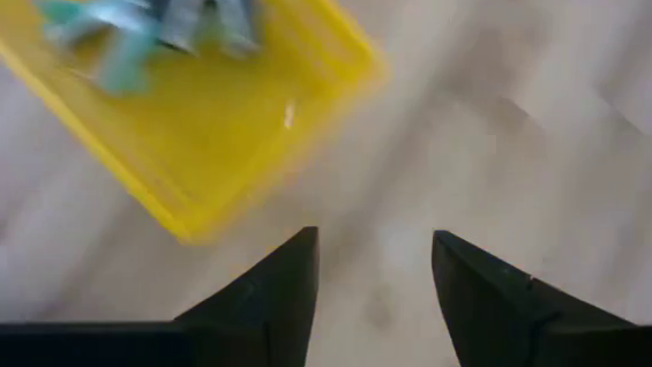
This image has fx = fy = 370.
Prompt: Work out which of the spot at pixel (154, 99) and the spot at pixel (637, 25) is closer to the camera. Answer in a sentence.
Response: The spot at pixel (154, 99) is closest.

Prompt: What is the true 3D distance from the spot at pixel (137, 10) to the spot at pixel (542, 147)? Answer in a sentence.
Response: I'd say 0.268 m.

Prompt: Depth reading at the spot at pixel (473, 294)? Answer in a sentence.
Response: The spot at pixel (473, 294) sits about 0.077 m away.

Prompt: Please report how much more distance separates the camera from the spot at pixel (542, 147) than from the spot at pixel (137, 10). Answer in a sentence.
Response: That's about 0.055 m.

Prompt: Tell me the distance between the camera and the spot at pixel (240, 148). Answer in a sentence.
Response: Its depth is about 0.218 m.

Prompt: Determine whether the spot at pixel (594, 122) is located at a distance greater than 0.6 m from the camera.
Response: no

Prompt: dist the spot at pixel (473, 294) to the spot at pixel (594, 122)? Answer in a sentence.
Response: The distance is about 0.258 m.

